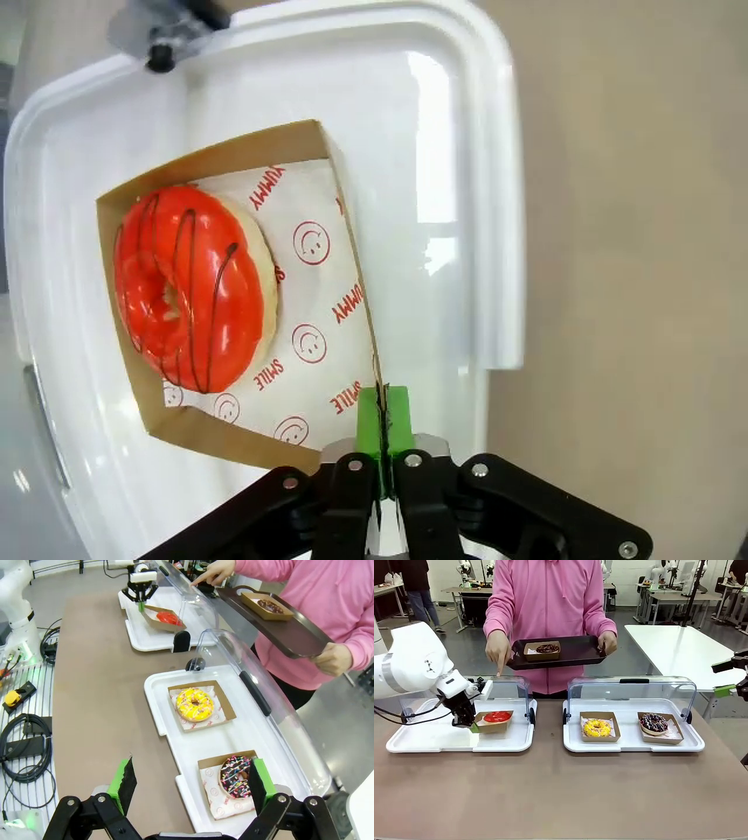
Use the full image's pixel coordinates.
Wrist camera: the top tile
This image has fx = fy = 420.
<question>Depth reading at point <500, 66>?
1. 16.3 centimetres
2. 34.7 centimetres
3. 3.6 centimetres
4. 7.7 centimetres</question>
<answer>1</answer>
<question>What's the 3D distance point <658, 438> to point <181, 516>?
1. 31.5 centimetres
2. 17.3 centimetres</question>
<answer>1</answer>
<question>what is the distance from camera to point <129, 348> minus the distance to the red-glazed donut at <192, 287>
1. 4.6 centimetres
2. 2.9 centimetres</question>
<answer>2</answer>
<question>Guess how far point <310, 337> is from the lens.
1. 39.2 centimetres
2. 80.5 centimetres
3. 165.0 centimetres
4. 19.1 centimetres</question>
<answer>4</answer>
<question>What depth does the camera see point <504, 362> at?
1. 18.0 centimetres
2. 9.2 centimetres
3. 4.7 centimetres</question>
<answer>1</answer>
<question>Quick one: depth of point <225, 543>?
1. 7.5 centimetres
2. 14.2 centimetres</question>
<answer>1</answer>
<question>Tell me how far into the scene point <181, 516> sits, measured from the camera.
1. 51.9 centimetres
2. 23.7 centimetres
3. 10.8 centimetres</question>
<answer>2</answer>
